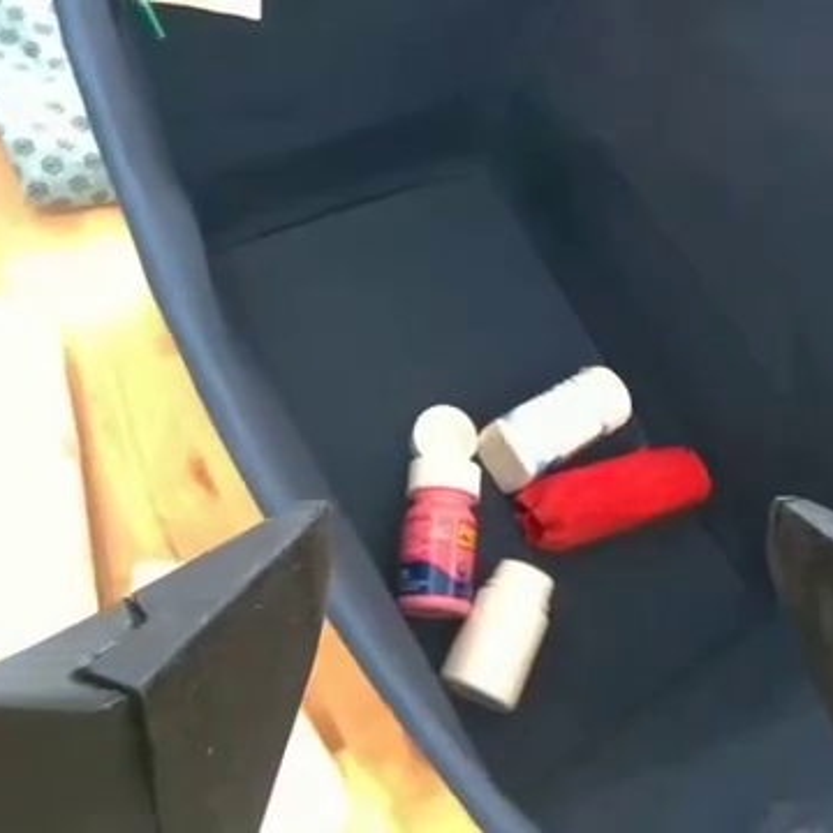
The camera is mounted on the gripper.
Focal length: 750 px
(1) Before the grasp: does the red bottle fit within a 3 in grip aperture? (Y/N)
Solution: Y
